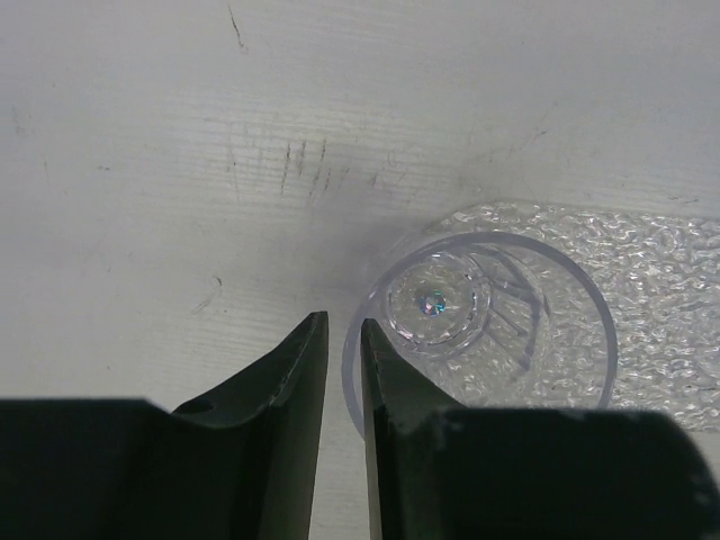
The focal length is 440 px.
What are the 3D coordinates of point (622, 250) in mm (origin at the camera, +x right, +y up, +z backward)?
(135, 13, -224)

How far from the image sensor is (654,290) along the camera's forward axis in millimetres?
230

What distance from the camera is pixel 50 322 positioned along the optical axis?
0.217 meters

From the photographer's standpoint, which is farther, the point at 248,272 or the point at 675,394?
the point at 675,394

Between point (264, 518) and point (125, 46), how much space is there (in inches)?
8.17

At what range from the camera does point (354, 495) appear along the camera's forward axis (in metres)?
0.245

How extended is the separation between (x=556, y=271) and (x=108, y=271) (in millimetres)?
223

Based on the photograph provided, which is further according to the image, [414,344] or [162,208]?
[414,344]

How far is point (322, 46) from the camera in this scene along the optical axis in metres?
0.198

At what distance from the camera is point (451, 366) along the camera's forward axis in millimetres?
233

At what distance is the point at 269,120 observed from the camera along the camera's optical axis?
0.667 feet

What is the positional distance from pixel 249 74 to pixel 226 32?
2.0cm

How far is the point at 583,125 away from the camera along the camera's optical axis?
21.1 cm

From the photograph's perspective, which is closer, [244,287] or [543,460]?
[543,460]

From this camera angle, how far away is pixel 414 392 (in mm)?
83

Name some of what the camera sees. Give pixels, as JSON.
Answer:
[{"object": "clear cup", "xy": [433, 302]}]

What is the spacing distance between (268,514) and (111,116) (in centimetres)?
19.8

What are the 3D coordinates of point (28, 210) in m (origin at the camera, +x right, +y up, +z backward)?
(-0.155, 0.030, -0.206)
